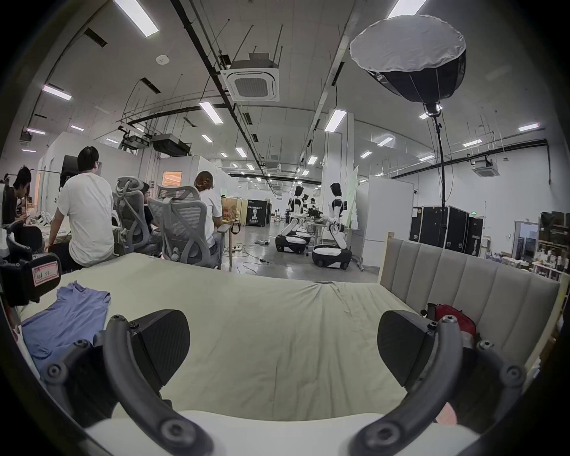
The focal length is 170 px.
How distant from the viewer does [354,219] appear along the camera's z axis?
3.42 meters

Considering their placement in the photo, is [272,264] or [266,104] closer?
[272,264]

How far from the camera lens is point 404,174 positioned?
6.39m

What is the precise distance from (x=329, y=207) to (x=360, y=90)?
400.0 cm

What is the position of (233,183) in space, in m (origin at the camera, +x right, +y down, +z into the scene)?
(-2.411, -2.117, 7.543)

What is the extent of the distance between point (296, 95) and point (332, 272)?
17.748 feet

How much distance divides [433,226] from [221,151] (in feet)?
28.04

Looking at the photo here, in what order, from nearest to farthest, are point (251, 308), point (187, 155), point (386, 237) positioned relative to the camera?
point (251, 308)
point (386, 237)
point (187, 155)

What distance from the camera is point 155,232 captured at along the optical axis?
1458 millimetres

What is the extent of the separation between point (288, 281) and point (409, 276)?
730 millimetres

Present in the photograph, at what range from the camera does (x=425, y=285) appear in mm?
610

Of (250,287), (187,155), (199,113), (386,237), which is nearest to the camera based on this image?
(250,287)

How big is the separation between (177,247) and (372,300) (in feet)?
4.49

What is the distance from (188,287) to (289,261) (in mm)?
2399

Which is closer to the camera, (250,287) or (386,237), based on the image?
(250,287)

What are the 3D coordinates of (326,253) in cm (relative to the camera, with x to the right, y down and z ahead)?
(72.2, 42.9, 285.1)

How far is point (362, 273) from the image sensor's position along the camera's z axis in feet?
8.55

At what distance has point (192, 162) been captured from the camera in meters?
5.93

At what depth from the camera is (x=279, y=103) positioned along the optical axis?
199.24 inches

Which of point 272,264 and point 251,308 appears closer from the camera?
point 251,308

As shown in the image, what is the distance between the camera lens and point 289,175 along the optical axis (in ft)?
25.27

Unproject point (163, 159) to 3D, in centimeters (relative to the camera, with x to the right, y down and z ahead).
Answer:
(-541.7, -304.2, 584.0)

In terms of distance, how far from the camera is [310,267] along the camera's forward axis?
2.84 m
